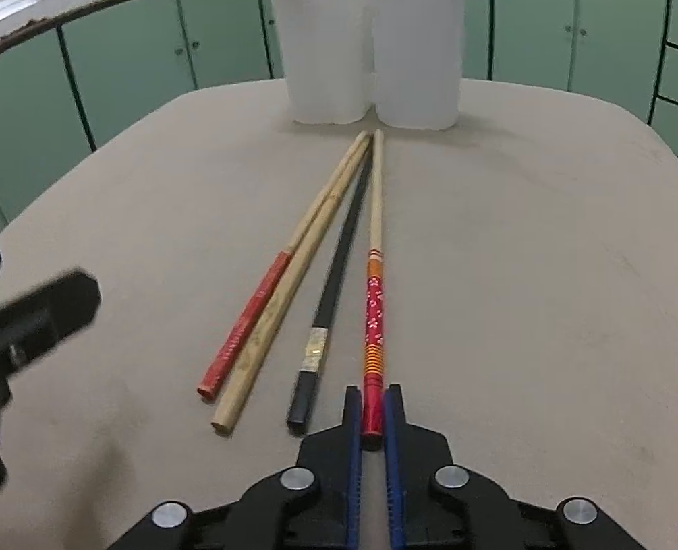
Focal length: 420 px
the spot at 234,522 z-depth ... 62 mm.
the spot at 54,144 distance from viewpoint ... 1171 mm.
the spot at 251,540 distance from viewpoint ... 57 mm.
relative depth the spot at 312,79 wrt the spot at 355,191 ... 69 mm.
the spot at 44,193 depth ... 328 mm.
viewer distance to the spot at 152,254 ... 213 mm.
